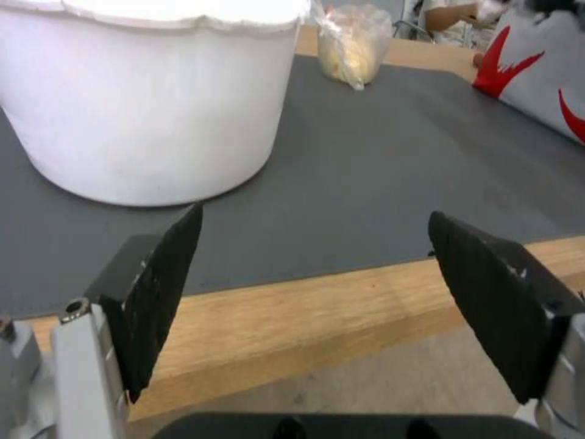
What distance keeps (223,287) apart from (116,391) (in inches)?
3.50

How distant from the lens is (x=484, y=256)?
9.6cm

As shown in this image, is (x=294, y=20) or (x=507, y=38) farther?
(x=507, y=38)

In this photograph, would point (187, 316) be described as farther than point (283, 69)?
No

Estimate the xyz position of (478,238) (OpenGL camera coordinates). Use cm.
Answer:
(6.3, -0.5, -9.9)

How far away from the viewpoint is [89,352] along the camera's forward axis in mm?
66

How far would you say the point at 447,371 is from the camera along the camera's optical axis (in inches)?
40.72

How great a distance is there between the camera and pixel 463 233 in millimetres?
106

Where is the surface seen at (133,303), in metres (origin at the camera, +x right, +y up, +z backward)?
(-0.043, -0.017, -0.080)

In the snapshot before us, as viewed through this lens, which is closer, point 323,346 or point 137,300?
point 137,300

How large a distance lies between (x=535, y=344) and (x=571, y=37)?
1.620 feet

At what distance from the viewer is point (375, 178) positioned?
267 mm

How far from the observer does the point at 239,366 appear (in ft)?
0.456

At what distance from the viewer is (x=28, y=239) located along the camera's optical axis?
159 mm

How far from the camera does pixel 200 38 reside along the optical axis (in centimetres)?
14.7

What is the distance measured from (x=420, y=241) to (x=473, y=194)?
0.337ft

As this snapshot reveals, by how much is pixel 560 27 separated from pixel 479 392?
0.918 metres

